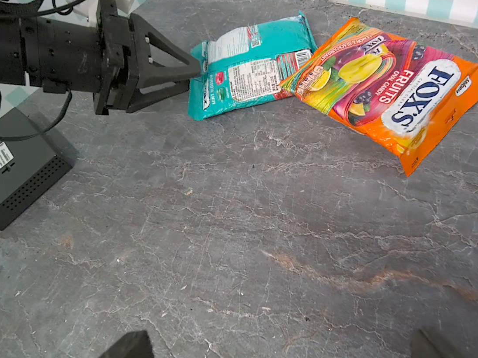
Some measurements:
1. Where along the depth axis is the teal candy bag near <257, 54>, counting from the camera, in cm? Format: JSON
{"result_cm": 36.4}
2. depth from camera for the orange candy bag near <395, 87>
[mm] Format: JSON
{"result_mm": 299}
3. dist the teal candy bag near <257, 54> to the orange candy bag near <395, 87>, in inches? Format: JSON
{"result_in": 6.6}
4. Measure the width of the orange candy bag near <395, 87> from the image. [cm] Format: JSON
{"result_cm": 16.8}
